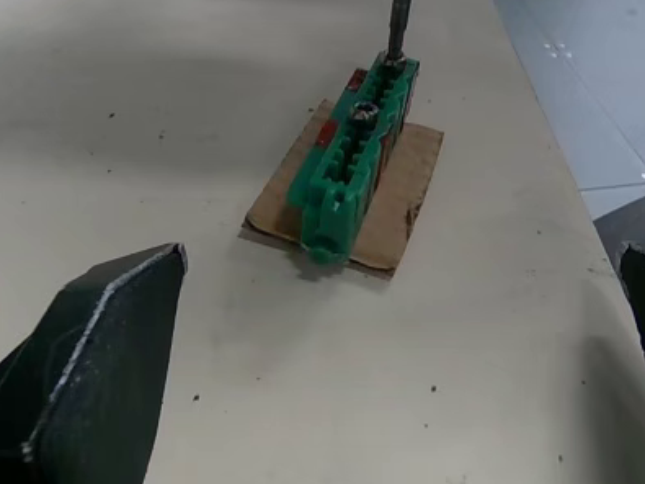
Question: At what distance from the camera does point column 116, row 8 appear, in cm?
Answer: roughly 16.8 cm

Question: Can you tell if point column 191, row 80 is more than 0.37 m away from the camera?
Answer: no

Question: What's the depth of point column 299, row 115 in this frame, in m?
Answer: roughly 0.143 m

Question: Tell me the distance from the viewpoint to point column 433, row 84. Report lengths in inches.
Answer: roughly 6.1 in

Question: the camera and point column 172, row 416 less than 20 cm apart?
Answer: yes

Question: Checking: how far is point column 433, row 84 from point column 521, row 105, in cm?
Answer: roughly 2.2 cm

